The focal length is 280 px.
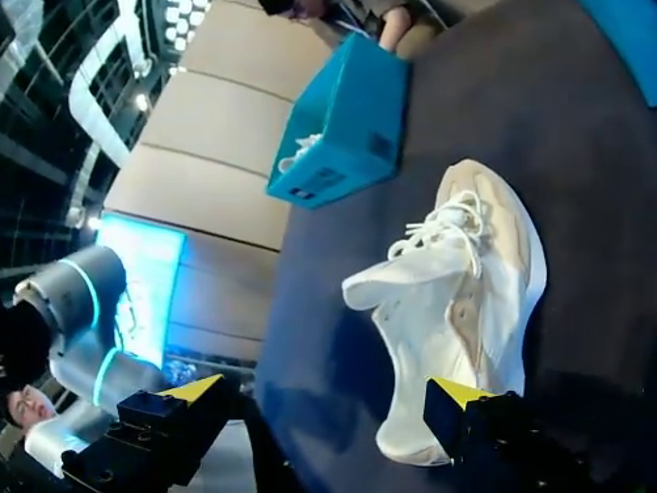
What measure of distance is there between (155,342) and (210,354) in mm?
533

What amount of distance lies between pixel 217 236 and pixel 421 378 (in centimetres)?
188.5

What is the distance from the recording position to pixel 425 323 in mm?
220

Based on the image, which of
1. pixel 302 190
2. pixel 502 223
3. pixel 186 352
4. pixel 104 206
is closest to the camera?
pixel 502 223

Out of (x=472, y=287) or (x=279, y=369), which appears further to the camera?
(x=279, y=369)

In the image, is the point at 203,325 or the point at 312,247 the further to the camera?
the point at 203,325

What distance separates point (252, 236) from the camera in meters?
1.997

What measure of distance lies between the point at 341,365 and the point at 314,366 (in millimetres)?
109

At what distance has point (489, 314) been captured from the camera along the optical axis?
16.2 cm

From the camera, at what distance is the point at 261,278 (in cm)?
203.1

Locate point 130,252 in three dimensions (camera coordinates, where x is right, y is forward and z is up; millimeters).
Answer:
(-1294, 1477, 3)

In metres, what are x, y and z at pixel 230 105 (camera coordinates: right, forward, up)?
(-0.844, 2.094, 1.259)

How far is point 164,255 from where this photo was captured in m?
1.599

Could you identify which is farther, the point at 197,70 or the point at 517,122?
the point at 197,70

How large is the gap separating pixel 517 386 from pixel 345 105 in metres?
0.442

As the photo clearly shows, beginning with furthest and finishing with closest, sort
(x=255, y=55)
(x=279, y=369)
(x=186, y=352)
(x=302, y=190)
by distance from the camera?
(x=255, y=55), (x=186, y=352), (x=279, y=369), (x=302, y=190)

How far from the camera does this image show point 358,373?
0.395 metres

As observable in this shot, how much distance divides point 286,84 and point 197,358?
250.6 cm

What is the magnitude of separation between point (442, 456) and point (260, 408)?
81.1cm

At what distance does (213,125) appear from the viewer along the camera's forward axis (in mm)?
2035

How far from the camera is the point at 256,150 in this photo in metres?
2.185

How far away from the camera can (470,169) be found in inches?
9.27

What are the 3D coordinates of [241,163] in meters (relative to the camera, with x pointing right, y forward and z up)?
(-0.703, 2.130, 0.698)
